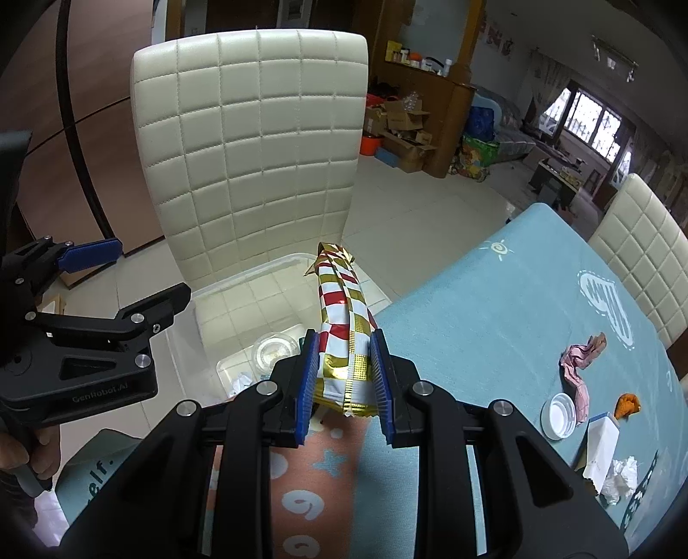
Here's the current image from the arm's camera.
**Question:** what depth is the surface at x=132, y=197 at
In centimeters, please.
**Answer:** 93.6

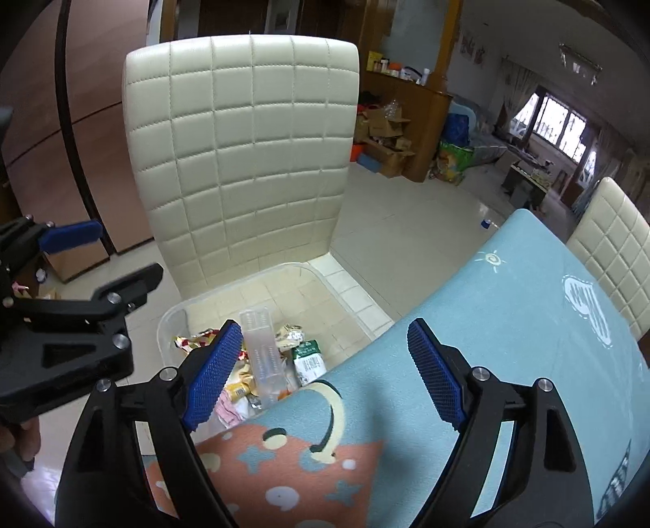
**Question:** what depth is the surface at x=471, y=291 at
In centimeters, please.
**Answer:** 21.4

